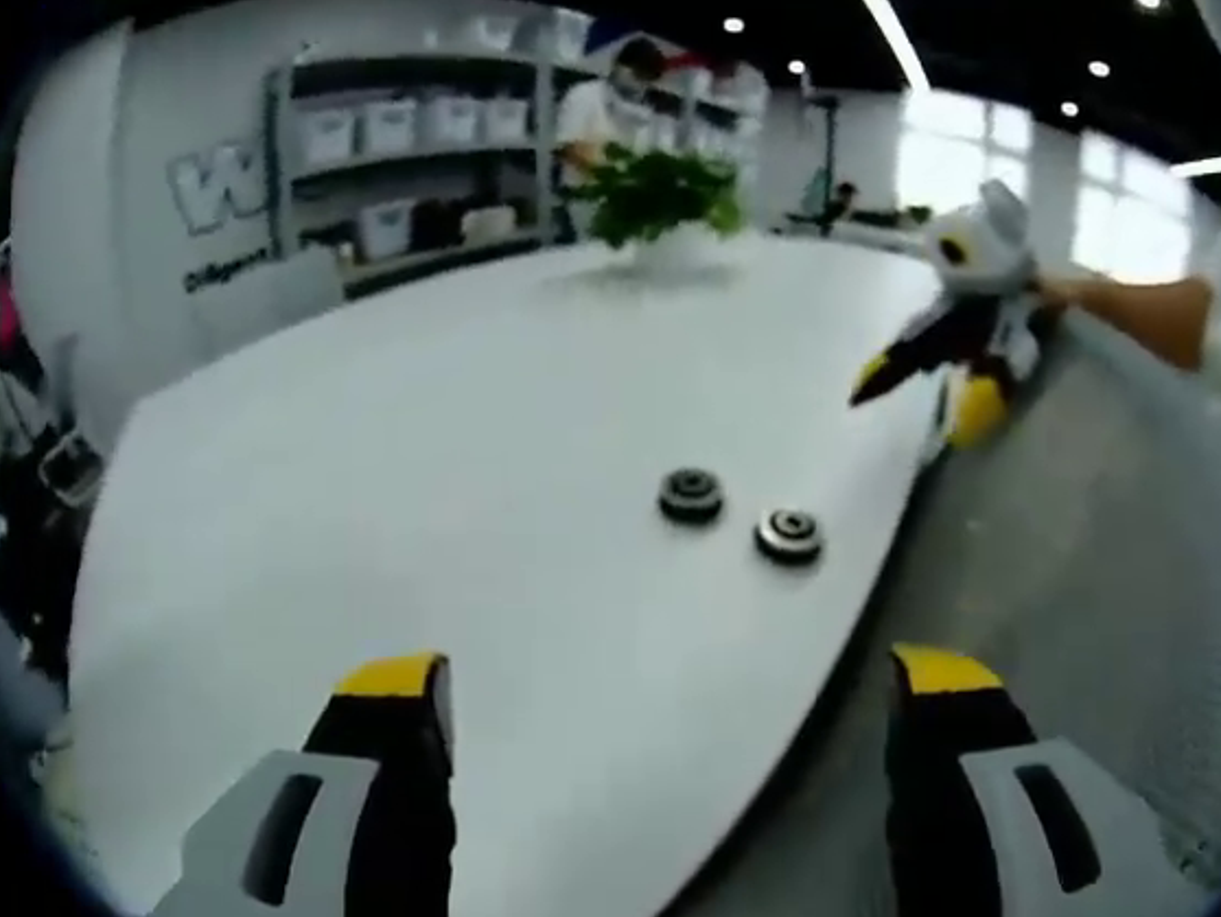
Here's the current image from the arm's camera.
Please work out how wide the small metal wheel located at <692, 495> is. Report lengths in inches. Just the number.
Answer:
1.6
Which would the camera see as farther away: the small metal wheel located at <692, 495> or the leafy plant located at <648, 193>?
Answer:
leafy plant
Tell me how far it is between the small metal wheel located at <692, 495> and the leafy plant located at <648, 193>. Report lengths in inches. Just the number.
Answer:
28.8
